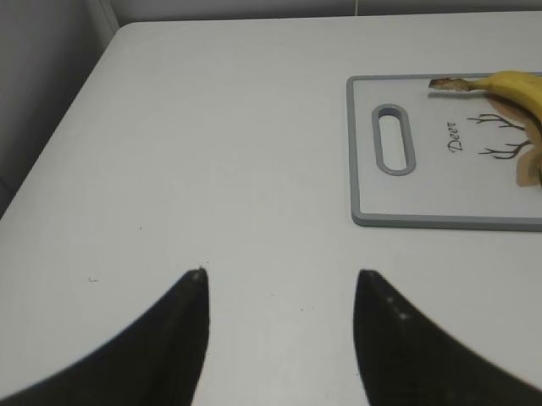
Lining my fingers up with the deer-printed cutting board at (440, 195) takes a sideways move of 6.3 in right.
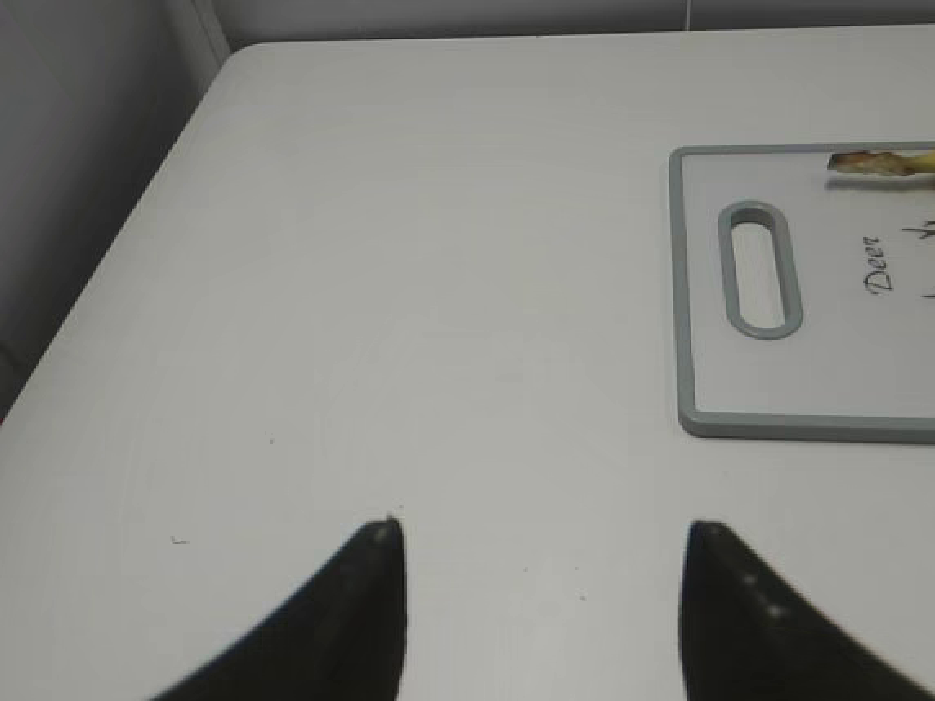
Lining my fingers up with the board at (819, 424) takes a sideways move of 5.4 in right.
